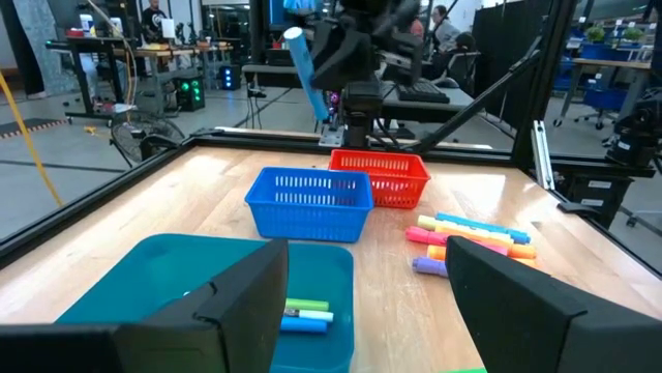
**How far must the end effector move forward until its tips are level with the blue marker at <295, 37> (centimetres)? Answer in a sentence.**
The gripper's remaining advance to be level with the blue marker at <295, 37> is 26.9 cm.

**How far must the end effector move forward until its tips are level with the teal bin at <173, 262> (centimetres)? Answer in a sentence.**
The gripper's remaining advance to be level with the teal bin at <173, 262> is 17.5 cm.

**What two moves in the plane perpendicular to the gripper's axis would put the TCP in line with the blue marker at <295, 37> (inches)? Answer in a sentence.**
The gripper should go 2.0 in to the left and 3.3 in up.

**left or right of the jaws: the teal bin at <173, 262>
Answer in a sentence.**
To grasp the teal bin at <173, 262>, the jaws have to slide left.

